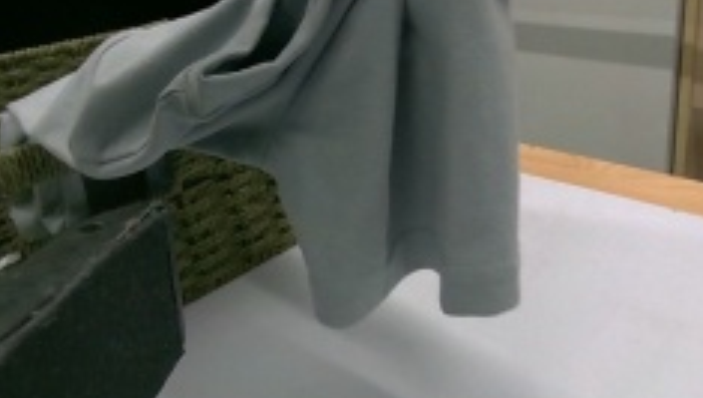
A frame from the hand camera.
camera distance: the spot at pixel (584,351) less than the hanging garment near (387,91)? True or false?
false
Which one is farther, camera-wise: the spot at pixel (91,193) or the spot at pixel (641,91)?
the spot at pixel (641,91)
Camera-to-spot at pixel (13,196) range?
32.3 centimetres
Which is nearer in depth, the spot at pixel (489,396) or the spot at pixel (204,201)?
the spot at pixel (489,396)
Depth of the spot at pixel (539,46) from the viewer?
153.6 centimetres
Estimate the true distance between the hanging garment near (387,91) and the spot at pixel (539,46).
142.9 centimetres
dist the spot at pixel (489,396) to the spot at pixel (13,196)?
23.8 centimetres
